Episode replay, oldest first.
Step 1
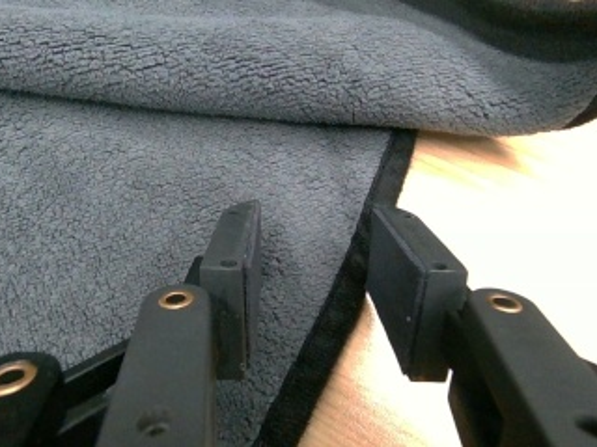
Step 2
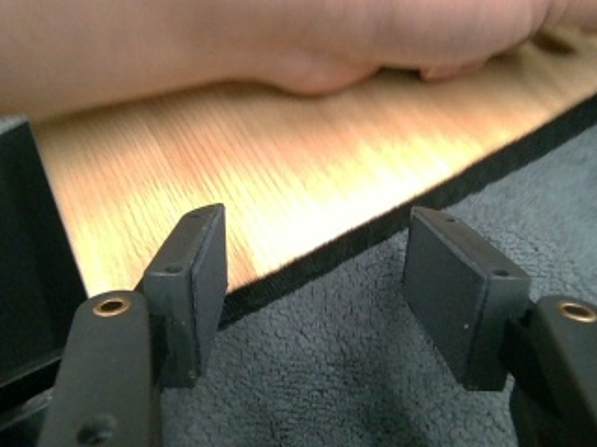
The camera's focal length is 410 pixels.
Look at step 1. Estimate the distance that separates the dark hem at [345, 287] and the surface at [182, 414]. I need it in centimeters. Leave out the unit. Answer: 6.2
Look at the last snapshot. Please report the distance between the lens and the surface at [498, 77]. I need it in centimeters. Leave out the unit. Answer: 15.7
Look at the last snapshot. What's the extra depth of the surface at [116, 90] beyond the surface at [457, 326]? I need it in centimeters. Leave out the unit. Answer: 3.5
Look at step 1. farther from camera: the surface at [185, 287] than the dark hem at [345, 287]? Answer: No
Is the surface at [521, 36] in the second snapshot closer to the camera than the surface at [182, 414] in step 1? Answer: No
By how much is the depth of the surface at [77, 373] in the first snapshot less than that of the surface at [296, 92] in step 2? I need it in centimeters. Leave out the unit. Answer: 8.0
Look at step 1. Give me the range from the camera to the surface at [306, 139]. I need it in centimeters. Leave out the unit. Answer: 15.0
